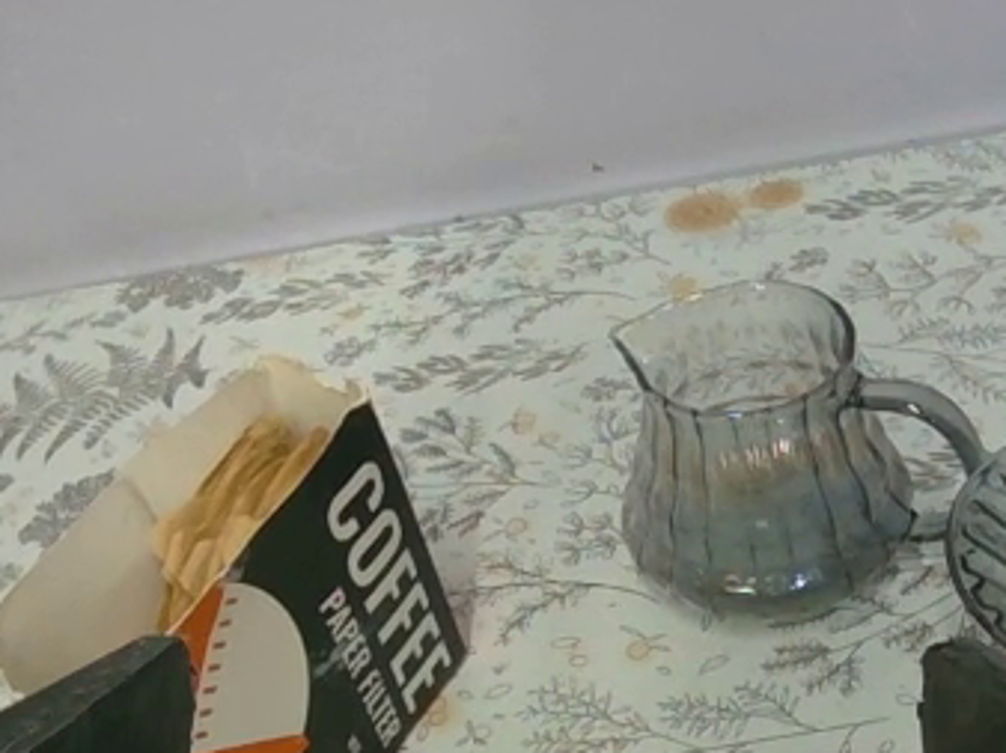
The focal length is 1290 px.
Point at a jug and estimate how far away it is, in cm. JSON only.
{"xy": [772, 492], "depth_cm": 44.3}
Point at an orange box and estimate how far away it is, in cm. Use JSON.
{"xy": [322, 635], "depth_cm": 41.4}
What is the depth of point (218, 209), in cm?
75.7
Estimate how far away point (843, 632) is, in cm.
46.7
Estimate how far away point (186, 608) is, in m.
0.395
